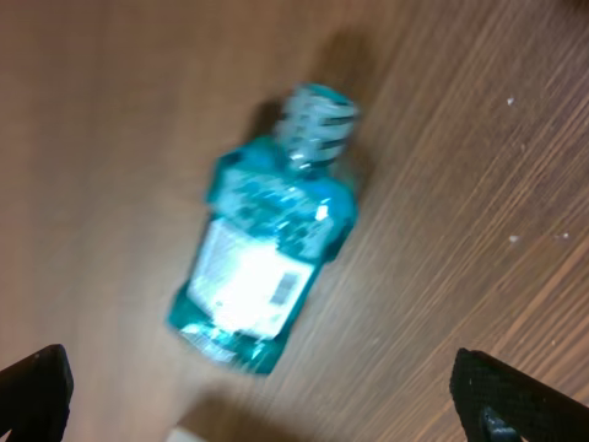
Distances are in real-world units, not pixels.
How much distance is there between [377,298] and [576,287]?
0.322 feet

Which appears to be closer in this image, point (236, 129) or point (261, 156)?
point (261, 156)

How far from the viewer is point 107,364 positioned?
33.3cm

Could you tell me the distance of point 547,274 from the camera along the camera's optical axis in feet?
0.676

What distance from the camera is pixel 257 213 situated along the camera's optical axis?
0.190 meters

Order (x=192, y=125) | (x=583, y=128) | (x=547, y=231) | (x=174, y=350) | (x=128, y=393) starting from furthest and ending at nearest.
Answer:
(x=128, y=393), (x=174, y=350), (x=192, y=125), (x=547, y=231), (x=583, y=128)

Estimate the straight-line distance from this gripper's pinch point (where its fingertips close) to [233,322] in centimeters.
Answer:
12.9

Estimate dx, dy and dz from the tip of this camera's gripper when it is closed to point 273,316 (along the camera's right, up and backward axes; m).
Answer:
(-0.006, -0.017, -0.121)

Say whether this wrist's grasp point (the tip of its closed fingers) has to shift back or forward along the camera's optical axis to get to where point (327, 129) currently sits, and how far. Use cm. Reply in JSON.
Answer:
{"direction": "forward", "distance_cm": 7.7}

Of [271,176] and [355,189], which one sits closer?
[271,176]

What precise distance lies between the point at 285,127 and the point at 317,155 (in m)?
0.019

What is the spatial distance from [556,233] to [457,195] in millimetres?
49

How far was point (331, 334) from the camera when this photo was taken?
0.842 feet

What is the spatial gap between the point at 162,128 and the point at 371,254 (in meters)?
0.141

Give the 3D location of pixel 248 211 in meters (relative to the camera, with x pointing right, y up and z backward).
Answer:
(-0.022, 0.004, -0.191)

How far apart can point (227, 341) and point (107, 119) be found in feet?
0.497

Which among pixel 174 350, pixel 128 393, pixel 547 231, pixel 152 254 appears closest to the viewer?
pixel 547 231

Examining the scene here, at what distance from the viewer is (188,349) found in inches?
11.76

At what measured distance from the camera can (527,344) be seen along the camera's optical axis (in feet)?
0.737

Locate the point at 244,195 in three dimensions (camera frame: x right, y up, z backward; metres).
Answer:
(-0.024, 0.012, -0.189)

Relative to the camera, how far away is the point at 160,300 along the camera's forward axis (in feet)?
0.935

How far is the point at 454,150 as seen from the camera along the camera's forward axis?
0.194 meters

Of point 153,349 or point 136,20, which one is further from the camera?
point 153,349

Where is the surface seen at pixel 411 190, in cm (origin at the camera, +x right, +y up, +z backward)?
(5.9, 1.5, -20.7)

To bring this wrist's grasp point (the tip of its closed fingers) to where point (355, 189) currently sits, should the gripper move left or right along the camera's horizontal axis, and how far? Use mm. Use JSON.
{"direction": "right", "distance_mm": 38}

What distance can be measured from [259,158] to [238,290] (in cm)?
7.2

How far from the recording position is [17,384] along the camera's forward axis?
70mm
